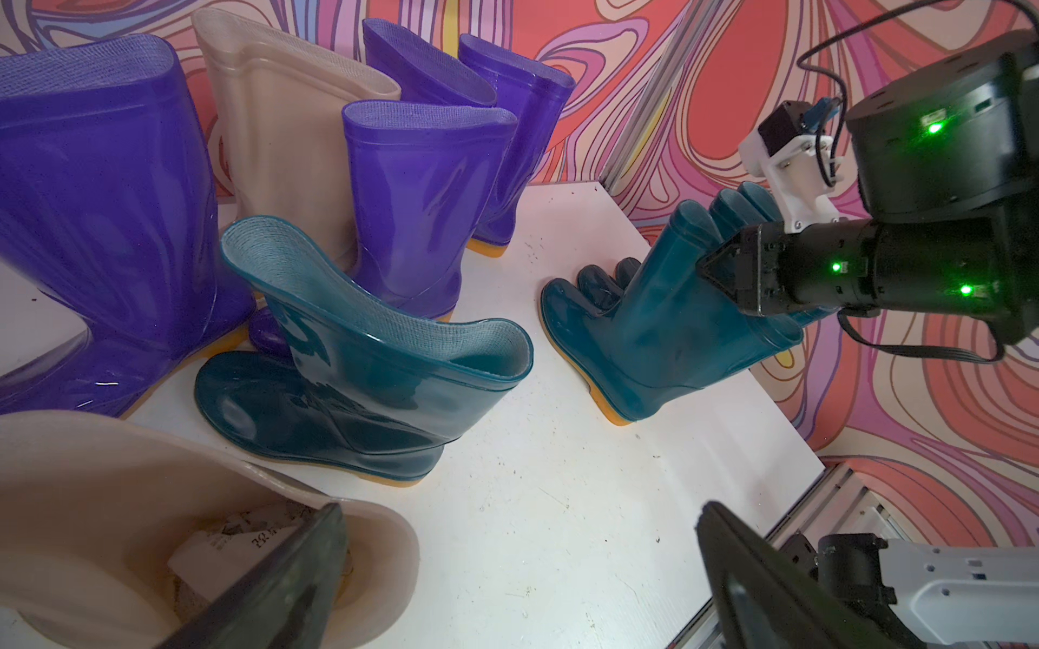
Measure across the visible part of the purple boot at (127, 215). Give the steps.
Physical span ≈ 29.0 cm
Edges: (127, 36), (127, 408)
Span in the image = 408 - 36 = 372 px
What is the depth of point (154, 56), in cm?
23.9
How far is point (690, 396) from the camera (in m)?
0.60
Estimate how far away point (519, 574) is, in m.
0.38
